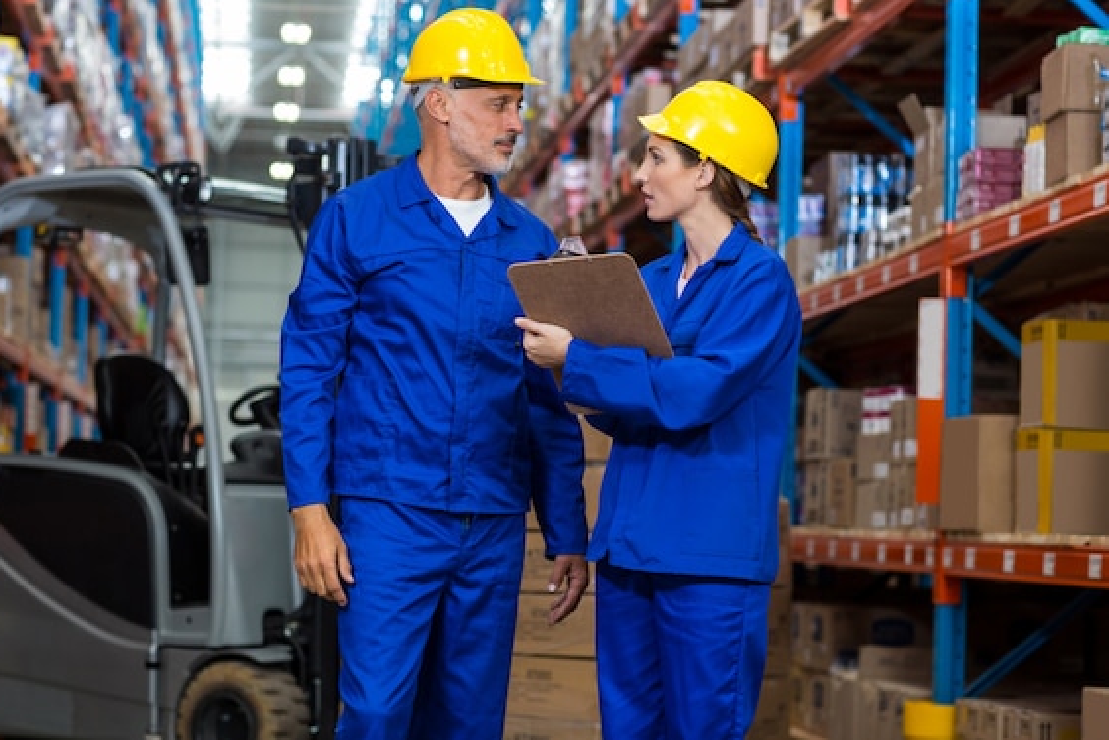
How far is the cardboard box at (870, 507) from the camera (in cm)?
671.9
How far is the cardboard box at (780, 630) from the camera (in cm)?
590.2
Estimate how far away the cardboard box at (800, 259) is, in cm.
756.2
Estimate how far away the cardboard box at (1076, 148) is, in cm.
501.6
